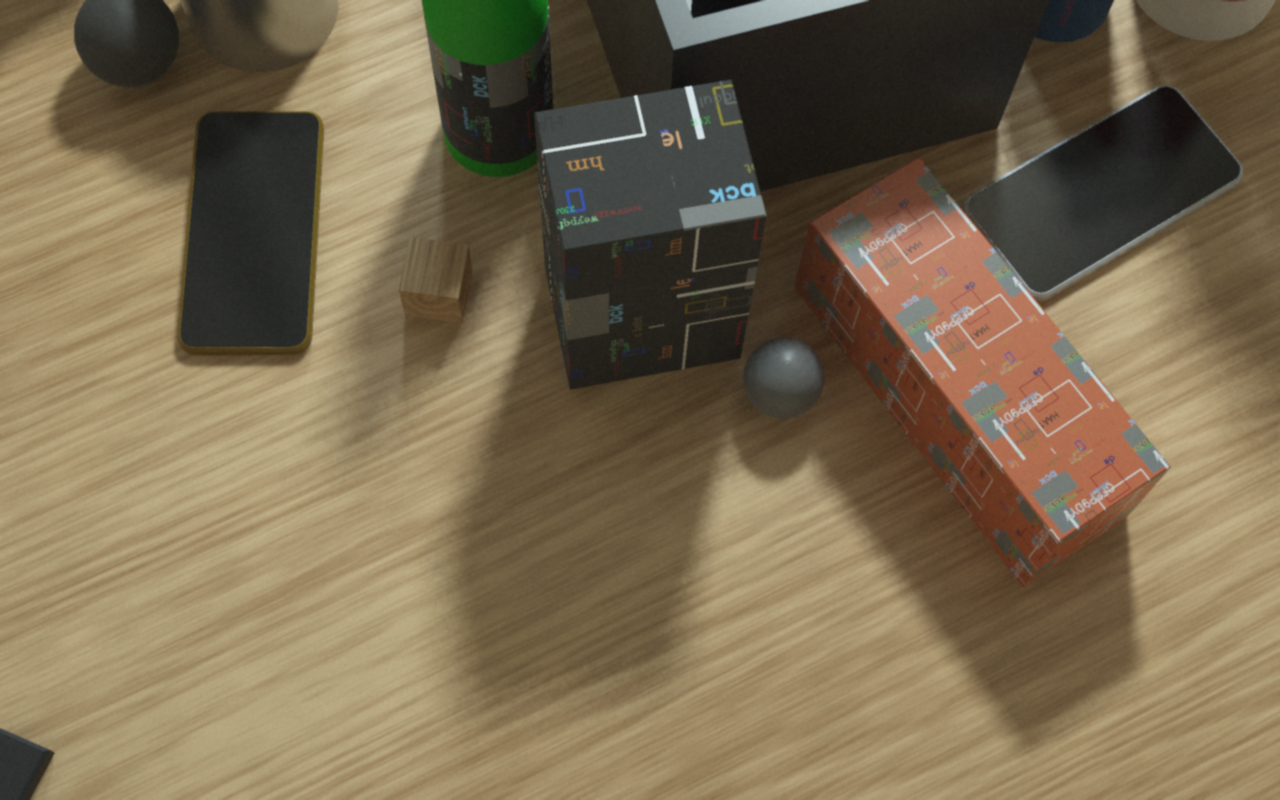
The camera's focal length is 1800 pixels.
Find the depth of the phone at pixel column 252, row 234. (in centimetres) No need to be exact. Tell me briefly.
Depth: 98cm.
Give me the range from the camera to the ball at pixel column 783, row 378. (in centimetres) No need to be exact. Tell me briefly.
Roughly 92cm from the viewpoint.
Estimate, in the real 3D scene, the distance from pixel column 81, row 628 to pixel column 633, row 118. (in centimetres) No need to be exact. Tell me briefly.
Somewhere around 38cm.
